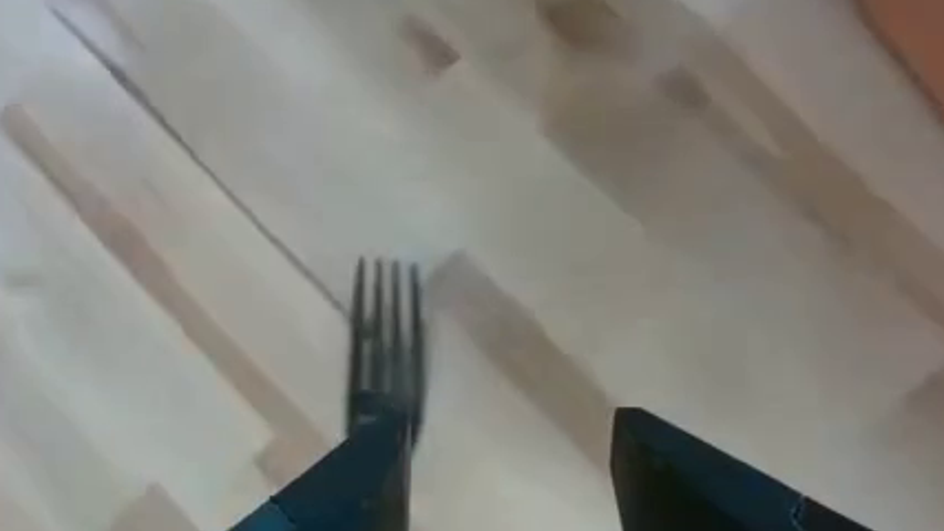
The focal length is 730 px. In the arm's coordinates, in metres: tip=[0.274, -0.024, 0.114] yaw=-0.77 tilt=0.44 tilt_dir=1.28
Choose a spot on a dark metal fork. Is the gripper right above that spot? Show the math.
Dark metal fork: pixel (387, 308)
Where the gripper would land: (577, 395)
Offset right in the picture ≈ -0.061 m
Offset up in the picture ≈ 0.027 m
Picture right, in the arm's axes = (cos(yaw), sin(yaw)) = (cos(-0.77), sin(-0.77)) = (0.718, -0.696)
Picture up, in the arm's axes = (-sin(yaw), cos(yaw)) = (0.696, 0.718)
Move = offset right · picture right + offset up · picture up = -0.061 · (0.718, -0.696) + 0.027 · (0.696, 0.718) = (-0.025, 0.062) m
New position = tip + move = (0.274, -0.024) + (-0.025, 0.062) = (0.249, 0.038) m
Length of the move = √((-0.025)² + 0.062²) = 0.067 m
Lined up (within 0.02 m)? 0.067 ≥ 0.02, so no
